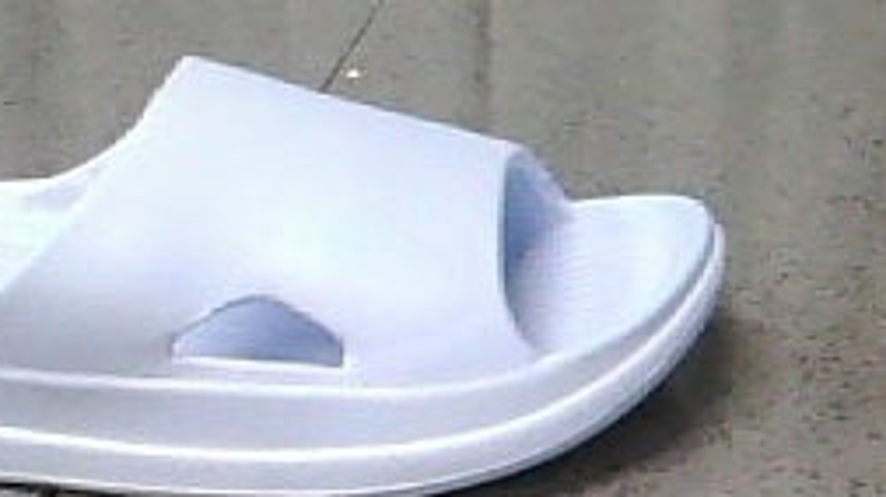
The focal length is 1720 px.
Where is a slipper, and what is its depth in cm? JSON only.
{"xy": [148, 334], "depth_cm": 31.1}
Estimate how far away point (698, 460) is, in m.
0.34
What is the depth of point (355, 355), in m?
0.31
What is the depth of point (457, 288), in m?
0.32
